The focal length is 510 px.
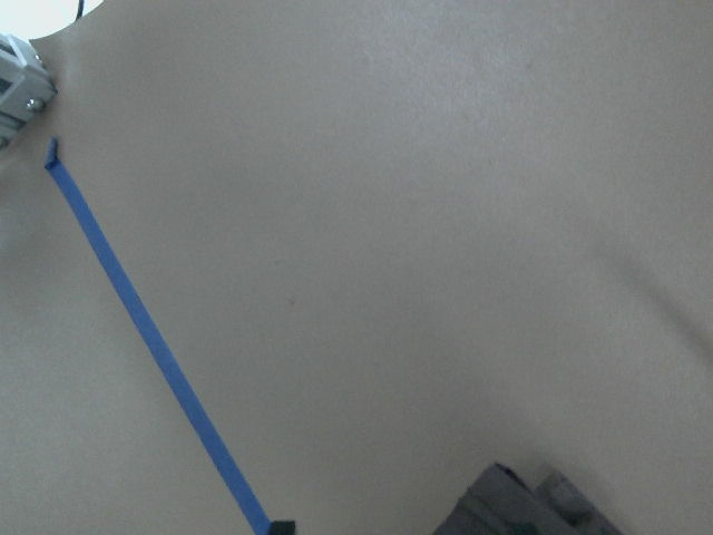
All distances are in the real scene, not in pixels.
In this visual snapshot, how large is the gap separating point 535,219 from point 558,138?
36mm

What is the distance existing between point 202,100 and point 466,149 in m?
0.143

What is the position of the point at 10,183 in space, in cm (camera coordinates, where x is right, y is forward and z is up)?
(-20.9, 30.8, 5.0)

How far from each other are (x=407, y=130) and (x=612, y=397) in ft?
0.469

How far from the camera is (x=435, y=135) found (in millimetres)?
236

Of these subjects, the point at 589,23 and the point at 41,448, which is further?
the point at 41,448

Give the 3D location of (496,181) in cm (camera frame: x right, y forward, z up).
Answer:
(6.1, 22.5, 3.7)

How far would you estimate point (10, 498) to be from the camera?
0.935 feet

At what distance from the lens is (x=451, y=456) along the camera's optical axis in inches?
8.55

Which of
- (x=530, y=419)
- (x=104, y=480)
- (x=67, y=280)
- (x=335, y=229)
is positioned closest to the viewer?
(x=530, y=419)

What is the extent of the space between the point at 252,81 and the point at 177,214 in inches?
3.13

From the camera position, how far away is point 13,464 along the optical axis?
0.287 meters

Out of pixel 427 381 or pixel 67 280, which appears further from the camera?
pixel 67 280

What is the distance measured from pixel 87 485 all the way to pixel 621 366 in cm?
26.7

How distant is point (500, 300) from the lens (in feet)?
0.717

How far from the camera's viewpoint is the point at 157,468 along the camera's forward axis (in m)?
0.259

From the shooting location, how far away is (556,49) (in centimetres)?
22.4

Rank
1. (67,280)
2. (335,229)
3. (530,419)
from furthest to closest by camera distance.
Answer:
(67,280) > (335,229) > (530,419)

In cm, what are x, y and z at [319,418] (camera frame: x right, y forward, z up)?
(-1.8, 23.7, -7.0)

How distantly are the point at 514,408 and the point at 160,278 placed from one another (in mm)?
186

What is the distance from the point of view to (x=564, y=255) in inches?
8.39

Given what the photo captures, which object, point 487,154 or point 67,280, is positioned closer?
point 487,154

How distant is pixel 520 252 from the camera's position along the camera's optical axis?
0.219m
